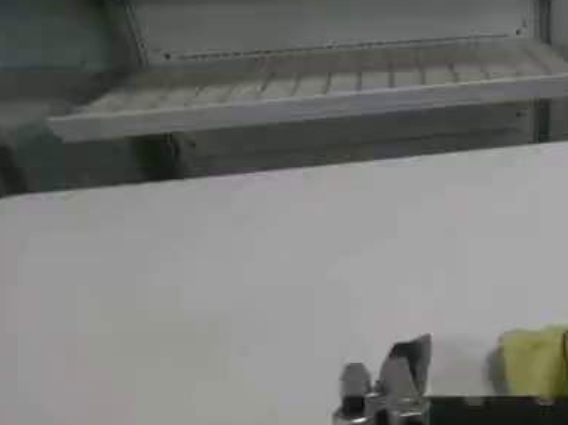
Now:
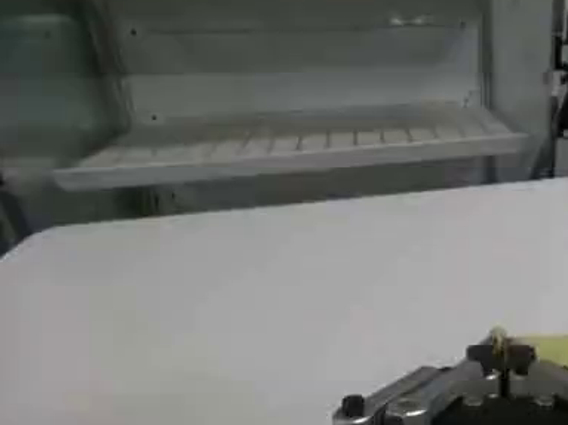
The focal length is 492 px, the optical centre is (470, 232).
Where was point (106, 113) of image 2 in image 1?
[114, 50]
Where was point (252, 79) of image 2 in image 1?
[274, 9]
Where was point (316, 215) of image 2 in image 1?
[340, 185]
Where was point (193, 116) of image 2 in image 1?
[210, 53]
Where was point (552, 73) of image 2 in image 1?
out of view
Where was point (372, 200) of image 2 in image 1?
[415, 164]
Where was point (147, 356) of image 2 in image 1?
out of view
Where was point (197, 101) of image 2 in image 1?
[214, 36]
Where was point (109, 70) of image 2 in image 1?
out of view
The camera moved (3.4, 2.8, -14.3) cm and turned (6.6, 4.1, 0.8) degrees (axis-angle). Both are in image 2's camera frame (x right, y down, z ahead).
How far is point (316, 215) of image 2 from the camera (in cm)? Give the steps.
Match in image 1: (340, 185)
Lens distortion: small
Corrected for the turn = (340, 185) rotated by (-6.6, -4.1, -0.8) degrees = (302, 244)
Disparity in y = 244 - 215 = 29 px
Pixels from centre = 244 - 232 = 12 px
Depth = (focal length * move down - pixels from centre * move ahead) / disparity = (492 * 2.8 - 12 * (-14.3)) / 29 = (1377.6 - (-171.6)) / 29 = 1549.2 / 29 = 53.4 cm
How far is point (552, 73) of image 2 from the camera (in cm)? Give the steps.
Match in image 1: out of view, so can't triangulate
Estimated depth: about 91.3 cm
